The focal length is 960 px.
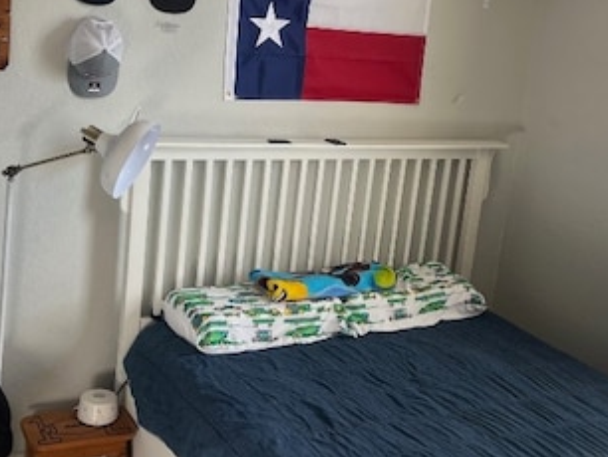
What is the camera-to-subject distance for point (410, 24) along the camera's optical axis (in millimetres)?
3547

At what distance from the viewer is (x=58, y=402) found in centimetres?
330

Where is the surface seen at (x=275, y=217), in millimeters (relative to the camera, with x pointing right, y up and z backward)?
(-100, 39, -3441)

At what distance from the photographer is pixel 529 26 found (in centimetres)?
383

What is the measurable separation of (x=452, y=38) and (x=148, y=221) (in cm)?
137

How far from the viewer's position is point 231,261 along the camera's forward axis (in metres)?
3.38

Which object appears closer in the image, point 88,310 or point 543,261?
point 88,310

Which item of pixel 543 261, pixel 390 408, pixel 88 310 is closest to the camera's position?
pixel 390 408

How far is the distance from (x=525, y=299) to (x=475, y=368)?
97 cm

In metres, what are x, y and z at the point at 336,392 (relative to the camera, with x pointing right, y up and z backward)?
(0.10, -0.48, -2.82)

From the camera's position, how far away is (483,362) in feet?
10.3

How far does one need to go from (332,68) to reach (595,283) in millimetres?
1296

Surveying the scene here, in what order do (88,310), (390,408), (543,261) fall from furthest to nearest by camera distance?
1. (543,261)
2. (88,310)
3. (390,408)

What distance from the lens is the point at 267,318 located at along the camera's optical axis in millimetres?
3092

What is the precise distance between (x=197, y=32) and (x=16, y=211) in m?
0.81

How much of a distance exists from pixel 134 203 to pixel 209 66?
529 mm

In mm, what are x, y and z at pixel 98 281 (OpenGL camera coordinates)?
(-677, -173, -3253)

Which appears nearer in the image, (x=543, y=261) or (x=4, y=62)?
(x=4, y=62)

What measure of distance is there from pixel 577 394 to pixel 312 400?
2.79 ft

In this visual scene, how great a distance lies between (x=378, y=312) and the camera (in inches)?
130

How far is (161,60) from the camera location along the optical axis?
3.14 m

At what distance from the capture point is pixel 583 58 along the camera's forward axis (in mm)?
3641
